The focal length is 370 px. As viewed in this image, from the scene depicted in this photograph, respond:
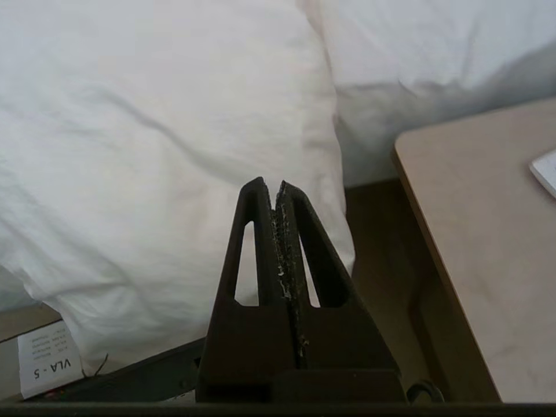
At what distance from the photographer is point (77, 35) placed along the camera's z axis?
1.038 feet

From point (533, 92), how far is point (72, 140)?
1.620ft

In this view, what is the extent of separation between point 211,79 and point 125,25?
0.09 metres

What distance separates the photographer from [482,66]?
0.41 metres

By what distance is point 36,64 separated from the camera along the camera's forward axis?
0.32 meters

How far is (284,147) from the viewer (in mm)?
343

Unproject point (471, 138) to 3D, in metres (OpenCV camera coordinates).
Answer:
(0.206, -0.074, 0.414)

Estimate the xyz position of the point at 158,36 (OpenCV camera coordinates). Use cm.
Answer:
(-10.5, -15.0, 31.8)

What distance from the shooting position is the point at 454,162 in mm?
403

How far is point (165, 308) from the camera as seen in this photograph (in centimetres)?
36.7

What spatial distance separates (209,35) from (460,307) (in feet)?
1.09

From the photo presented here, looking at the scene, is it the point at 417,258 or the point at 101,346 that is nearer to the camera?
the point at 101,346

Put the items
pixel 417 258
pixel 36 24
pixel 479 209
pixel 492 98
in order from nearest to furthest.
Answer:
pixel 36 24 → pixel 479 209 → pixel 492 98 → pixel 417 258

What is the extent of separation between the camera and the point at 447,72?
1.340ft

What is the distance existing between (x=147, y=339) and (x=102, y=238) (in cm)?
13.6

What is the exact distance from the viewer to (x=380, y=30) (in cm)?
39.7

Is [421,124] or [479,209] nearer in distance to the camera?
[479,209]

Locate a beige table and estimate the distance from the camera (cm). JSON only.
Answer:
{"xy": [501, 255], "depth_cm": 36.6}
